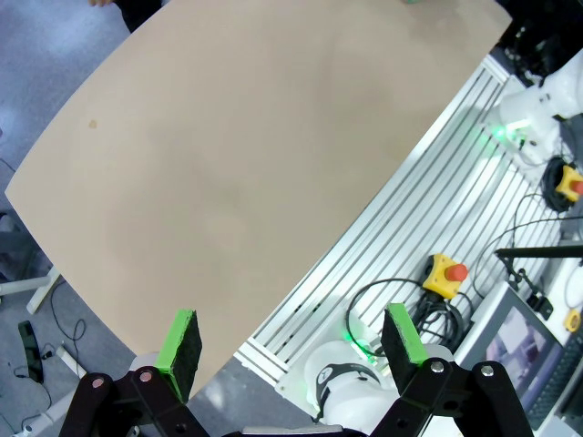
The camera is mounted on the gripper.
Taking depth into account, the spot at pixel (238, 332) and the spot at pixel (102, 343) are 123.0 centimeters apart.
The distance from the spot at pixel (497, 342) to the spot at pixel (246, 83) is 80.2 centimeters.
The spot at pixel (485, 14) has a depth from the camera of 61.9 centimeters.
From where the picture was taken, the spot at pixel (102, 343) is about 136.7 centimeters away.
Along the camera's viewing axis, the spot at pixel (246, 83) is 57.2 centimeters out.
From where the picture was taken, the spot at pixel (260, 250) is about 55.8 centimeters away.
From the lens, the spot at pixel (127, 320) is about 53.8 centimeters away.
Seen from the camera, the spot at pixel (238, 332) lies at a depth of 54.8 centimeters.
